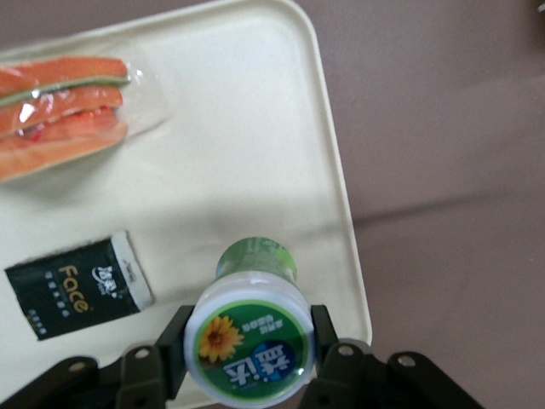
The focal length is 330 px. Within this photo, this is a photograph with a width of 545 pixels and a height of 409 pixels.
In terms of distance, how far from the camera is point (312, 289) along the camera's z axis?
9.54 inches

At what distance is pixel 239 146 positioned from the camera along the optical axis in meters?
0.223

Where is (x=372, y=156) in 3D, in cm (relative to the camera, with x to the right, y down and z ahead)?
(6.7, -3.4, 22.8)

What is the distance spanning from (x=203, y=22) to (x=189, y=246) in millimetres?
150

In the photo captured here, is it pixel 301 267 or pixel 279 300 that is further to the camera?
pixel 301 267

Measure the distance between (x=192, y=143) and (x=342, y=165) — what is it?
0.105 m

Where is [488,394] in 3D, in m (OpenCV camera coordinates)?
(0.172, 0.153, 0.263)

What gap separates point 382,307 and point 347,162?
0.114m

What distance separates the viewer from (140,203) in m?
0.229

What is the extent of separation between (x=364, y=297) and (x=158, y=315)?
6.03 inches

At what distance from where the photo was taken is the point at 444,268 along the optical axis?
0.800ft

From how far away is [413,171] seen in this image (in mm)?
230

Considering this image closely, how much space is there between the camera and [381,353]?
25.5cm

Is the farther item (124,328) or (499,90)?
(124,328)

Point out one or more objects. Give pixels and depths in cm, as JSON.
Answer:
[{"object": "black packet", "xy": [77, 285], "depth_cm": 21.0}, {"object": "sandwich", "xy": [64, 111], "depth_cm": 17.0}, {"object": "green gum", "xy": [249, 334], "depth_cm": 13.0}]

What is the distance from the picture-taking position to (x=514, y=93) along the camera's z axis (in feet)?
0.725

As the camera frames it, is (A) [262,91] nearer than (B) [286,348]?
No

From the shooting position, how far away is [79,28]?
210mm
